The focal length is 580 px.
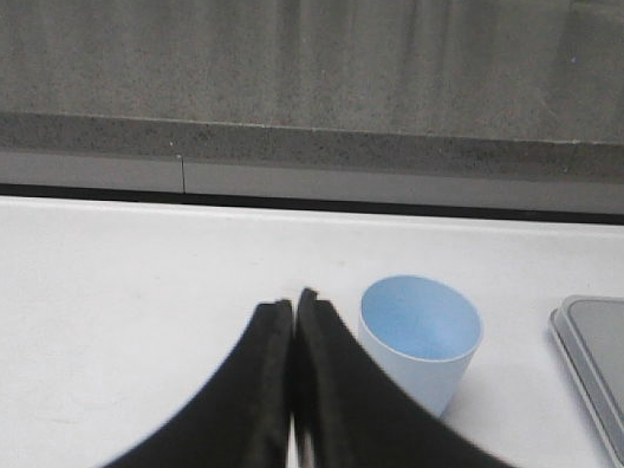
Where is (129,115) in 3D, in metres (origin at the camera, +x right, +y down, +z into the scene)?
(-0.168, -0.110, 0.526)

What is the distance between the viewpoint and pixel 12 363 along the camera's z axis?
40.7 cm

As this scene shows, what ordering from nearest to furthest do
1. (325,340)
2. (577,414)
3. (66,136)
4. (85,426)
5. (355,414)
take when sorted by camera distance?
(355,414), (325,340), (85,426), (577,414), (66,136)

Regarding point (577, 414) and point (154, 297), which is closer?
point (577, 414)

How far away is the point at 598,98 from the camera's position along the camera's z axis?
646mm

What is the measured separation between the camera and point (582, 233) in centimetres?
60.0

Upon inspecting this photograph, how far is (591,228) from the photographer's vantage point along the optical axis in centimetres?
60.7

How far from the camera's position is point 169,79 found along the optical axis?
1.978ft

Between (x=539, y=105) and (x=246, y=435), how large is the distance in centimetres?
61.6

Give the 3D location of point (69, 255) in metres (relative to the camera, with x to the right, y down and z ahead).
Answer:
(-0.212, 0.019, 0.504)

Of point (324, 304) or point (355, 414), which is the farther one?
point (324, 304)

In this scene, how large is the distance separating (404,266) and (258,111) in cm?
20.2

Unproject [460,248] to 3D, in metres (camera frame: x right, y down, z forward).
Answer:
(0.141, 0.014, 0.560)

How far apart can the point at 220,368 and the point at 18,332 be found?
39.7 centimetres

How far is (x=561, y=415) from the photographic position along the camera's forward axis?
413 mm

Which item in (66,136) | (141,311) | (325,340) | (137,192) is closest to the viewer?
(325,340)

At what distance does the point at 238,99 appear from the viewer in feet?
1.874

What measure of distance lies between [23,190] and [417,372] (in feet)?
1.435

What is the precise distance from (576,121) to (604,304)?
8.52 inches

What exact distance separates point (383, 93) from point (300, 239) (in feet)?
0.613

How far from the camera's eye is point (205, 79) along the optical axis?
2.000 ft

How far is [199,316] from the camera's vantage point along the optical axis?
1.508 feet

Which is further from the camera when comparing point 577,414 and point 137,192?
point 137,192
